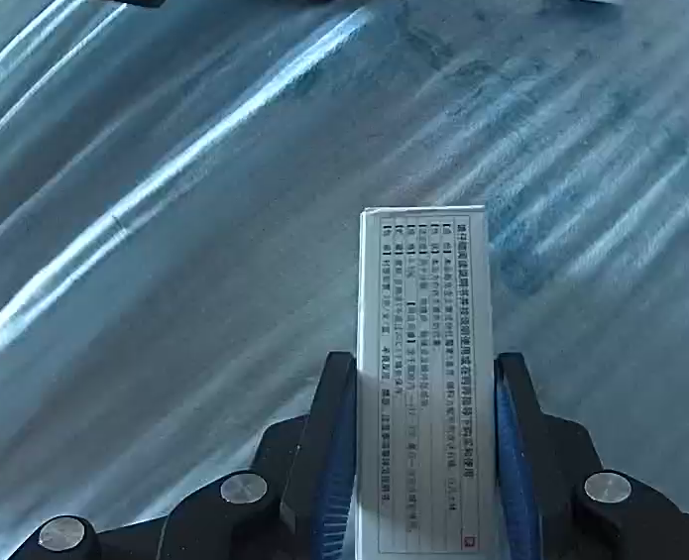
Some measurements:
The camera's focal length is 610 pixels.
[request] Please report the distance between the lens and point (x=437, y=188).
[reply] Looks like 0.142 m.
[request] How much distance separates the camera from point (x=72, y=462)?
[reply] Estimated at 0.134 m.
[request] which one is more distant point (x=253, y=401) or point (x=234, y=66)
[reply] point (x=234, y=66)
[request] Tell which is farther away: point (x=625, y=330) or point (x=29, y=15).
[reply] Point (x=29, y=15) is the farther one.
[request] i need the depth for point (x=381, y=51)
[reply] Estimated at 0.155 m.
